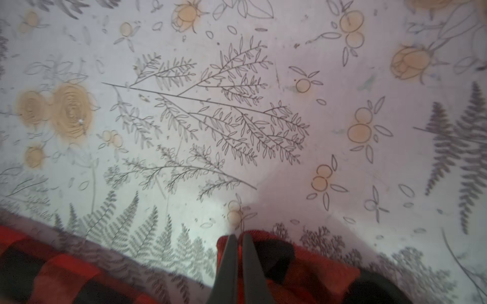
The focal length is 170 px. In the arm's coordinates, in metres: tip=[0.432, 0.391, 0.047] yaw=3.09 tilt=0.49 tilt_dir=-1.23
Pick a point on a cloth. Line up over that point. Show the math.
Cloth: pixel (43, 277)
Spot straight below the gripper: (246, 224)
Gap right in the picture: about -0.158 m
Gap up in the picture: about -0.045 m
Picture right, in the arm's axes = (cos(yaw), sin(yaw)) = (cos(3.09), sin(3.09)) = (-0.999, 0.052)
Picture up, in the arm's axes = (-sin(yaw), cos(yaw)) = (-0.052, -0.999)
Move = gap right * picture right + gap up * picture up = -0.158 * (-0.999, 0.052) + (-0.045) * (-0.052, -0.999) = (0.160, 0.037) m
Target = tip + move = (0.432, 0.391) + (0.160, 0.037) = (0.592, 0.428) m
Distance to move = sqrt(0.160^2 + 0.037^2) = 0.164 m
Lined up already (within 0.02 m)? 0.164 >= 0.02, so no
